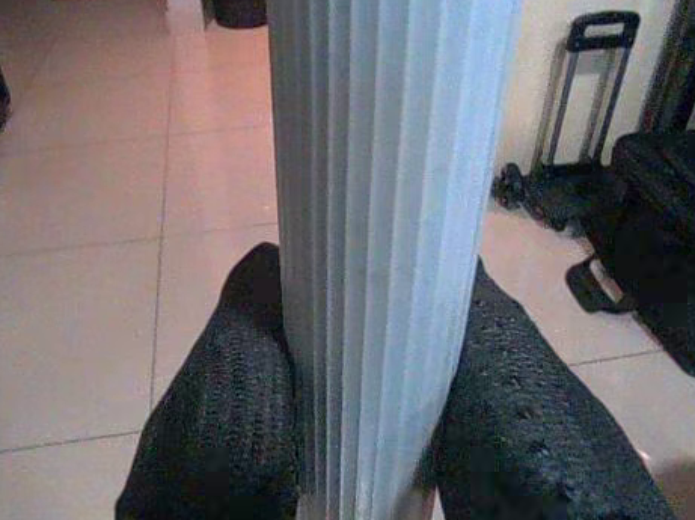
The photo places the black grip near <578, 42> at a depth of 124.7 cm.
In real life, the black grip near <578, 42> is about 14.4 cm long.
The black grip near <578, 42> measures 7.3 cm across.
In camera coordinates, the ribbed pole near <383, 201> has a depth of 5.8 cm.
